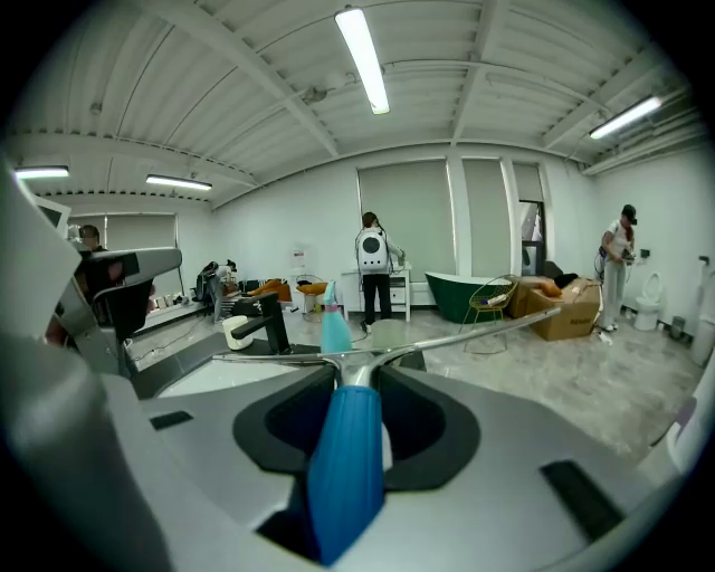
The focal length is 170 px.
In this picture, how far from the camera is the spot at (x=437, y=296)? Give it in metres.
The spot at (x=437, y=296) sits about 2.162 metres away.
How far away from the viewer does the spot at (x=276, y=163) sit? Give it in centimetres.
Depth: 254.0 centimetres.
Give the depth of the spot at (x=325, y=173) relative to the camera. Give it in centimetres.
Depth: 266.5 centimetres.
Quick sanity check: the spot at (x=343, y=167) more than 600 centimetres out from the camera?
no
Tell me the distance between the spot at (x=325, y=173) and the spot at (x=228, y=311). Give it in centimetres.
That's roughly 333.7 centimetres.
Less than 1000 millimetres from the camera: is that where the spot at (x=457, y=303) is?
no
